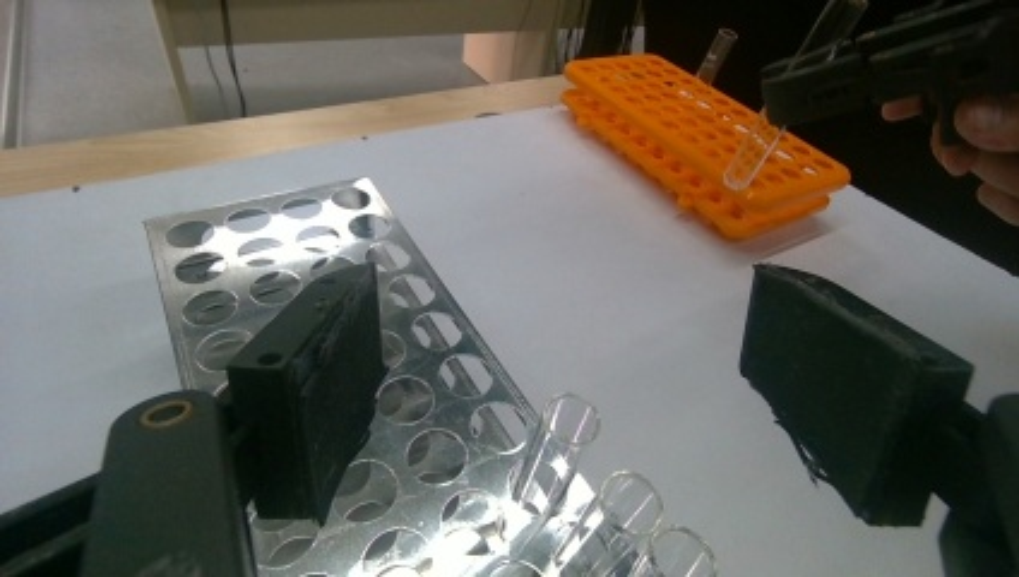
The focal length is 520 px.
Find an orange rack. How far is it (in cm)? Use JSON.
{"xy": [669, 123], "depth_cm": 43.3}
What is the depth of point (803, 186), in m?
0.39
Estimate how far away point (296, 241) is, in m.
0.23
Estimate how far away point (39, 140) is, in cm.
152.0
